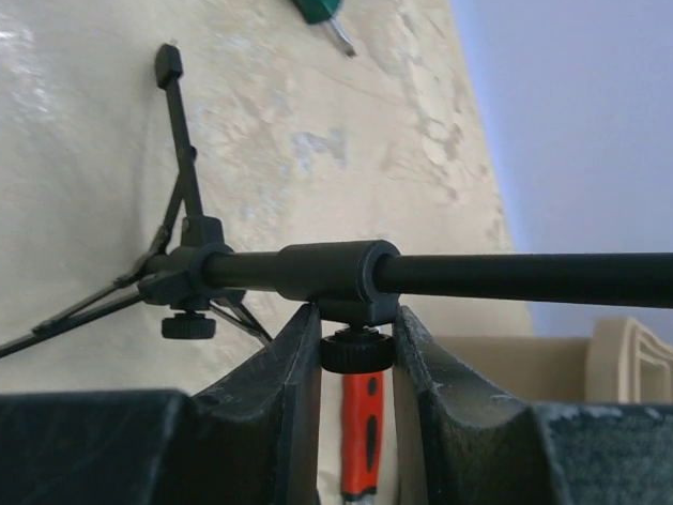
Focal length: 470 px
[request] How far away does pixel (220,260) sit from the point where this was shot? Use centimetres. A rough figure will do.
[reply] 18 cm from the camera.
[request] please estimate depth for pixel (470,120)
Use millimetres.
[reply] I'd say 508 mm.
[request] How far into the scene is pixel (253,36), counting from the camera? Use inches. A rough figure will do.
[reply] Close to 12 in.
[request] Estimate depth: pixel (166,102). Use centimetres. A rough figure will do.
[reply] About 26 cm.
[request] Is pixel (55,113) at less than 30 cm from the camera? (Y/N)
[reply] Y.
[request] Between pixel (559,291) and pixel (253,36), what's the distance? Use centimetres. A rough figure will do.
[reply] That's roughly 27 cm.
